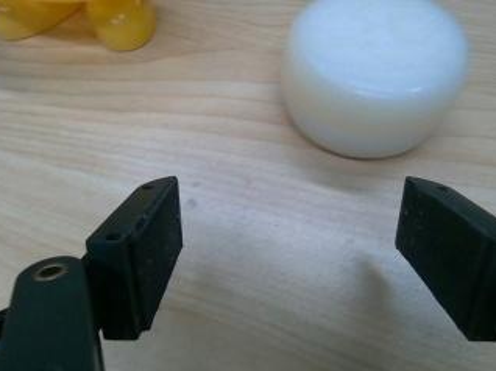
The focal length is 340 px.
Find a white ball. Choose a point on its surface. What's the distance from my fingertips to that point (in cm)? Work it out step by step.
Where the fingertips would meet: at (288, 206), depth: about 11.2 cm
White ball: at (375, 60), depth: about 11.2 cm
Forward = object depth - fingertip depth = 11.2 - 11.2 = 0.0 cm
Right of the fingertips: about 2.9 cm
Down from the fingertips: about -4.9 cm
Straight-line distance = sqrt(forward^2 + right^2 + down^2) = sqrt(0.0^2 + 2.9^2 + (-4.9)^2) = 5.7 cm
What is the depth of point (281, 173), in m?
0.133
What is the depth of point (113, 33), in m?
0.163
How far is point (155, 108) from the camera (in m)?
0.151
